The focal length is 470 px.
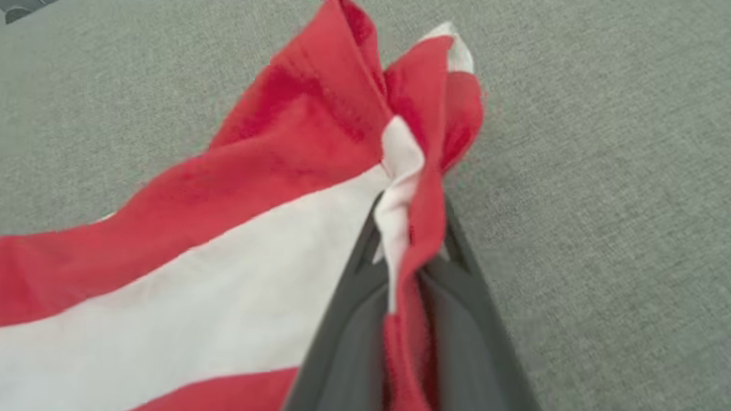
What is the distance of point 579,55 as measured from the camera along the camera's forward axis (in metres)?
0.184

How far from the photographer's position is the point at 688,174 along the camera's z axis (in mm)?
155

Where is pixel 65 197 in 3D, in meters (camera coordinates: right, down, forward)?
(-0.124, -0.003, 0.200)

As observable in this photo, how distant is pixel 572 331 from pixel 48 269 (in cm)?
17.9

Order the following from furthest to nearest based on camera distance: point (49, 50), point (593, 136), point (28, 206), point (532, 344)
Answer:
point (49, 50), point (28, 206), point (593, 136), point (532, 344)

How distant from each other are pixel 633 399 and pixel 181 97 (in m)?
0.206

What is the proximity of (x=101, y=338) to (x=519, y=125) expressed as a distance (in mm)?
165

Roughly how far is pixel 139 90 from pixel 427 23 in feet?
0.451

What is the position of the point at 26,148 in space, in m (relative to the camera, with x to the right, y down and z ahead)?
(-0.155, -0.026, 0.220)

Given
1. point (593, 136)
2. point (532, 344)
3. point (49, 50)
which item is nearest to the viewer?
point (532, 344)

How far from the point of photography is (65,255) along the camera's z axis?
178 mm

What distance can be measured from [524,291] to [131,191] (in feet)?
0.507

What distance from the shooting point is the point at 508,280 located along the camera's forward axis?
0.499ft

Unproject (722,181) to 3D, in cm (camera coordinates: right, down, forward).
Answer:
(12.1, -0.8, 15.2)

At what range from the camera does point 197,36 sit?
231 mm

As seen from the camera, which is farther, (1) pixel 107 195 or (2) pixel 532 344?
(1) pixel 107 195

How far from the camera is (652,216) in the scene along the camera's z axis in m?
0.152

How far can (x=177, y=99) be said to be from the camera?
0.214 metres

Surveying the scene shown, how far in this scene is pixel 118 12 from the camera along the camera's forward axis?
0.840 feet

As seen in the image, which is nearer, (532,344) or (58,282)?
(532,344)

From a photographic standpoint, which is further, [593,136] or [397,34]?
[397,34]

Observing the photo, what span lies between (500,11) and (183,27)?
0.157 meters

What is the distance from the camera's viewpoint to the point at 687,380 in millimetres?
132
